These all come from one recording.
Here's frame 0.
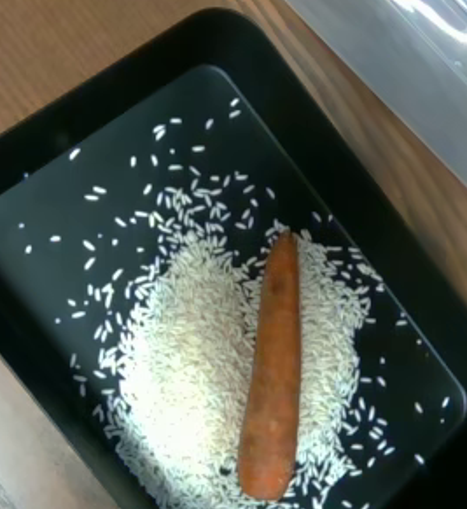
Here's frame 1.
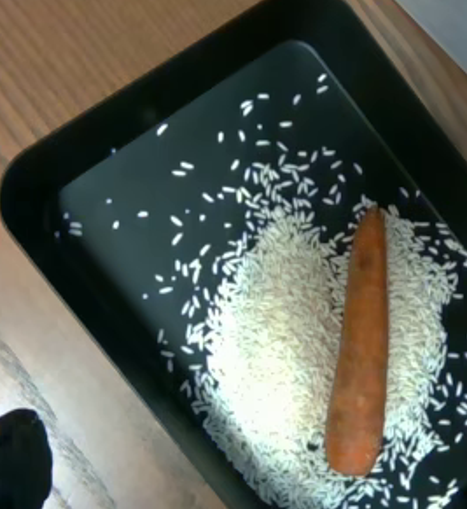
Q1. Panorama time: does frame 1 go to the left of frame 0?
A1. yes

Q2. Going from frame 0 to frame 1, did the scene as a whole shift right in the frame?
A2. yes

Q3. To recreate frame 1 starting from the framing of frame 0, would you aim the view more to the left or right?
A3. left

